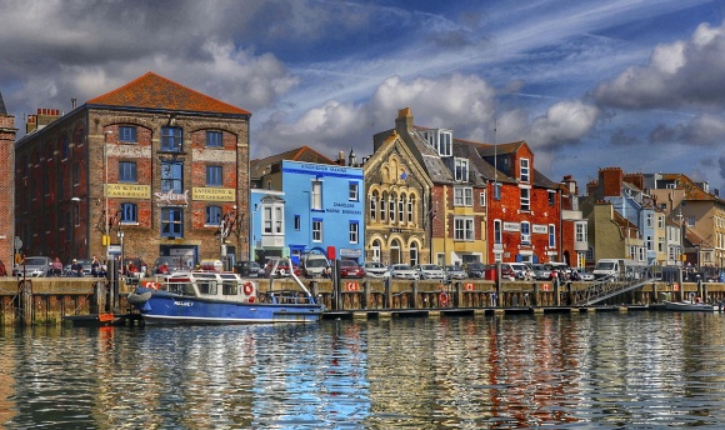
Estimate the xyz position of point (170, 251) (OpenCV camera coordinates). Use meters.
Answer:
(-12.78, 2.45, 73.56)

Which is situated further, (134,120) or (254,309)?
(134,120)

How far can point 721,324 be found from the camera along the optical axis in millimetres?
64038

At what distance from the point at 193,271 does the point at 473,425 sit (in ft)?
135

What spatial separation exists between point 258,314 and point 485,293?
874 inches

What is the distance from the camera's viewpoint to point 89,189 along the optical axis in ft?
234

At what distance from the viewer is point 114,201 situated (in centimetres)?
7202

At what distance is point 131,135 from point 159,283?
754 inches

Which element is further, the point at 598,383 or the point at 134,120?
the point at 134,120

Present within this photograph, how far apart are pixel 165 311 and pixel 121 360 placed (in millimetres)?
20308

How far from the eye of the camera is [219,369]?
30.9 meters

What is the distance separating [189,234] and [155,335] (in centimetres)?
2745

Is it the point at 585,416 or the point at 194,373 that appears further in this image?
the point at 194,373

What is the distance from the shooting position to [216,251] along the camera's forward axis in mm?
75152

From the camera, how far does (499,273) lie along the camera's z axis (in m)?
74.3

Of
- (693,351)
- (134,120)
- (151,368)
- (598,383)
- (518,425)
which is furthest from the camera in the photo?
(134,120)

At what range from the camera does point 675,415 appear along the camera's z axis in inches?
803

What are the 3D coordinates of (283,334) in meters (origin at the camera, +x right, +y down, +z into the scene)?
(-3.57, 5.36, 49.73)

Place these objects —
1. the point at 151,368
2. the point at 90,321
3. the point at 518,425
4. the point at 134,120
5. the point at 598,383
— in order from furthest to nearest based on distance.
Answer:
the point at 134,120 > the point at 90,321 > the point at 151,368 > the point at 598,383 > the point at 518,425

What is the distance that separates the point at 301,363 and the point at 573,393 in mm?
11227

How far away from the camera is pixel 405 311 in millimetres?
65255

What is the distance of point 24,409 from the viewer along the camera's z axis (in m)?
21.8

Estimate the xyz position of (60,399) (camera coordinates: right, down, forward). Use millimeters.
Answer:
(-6372, 3887, 23466)
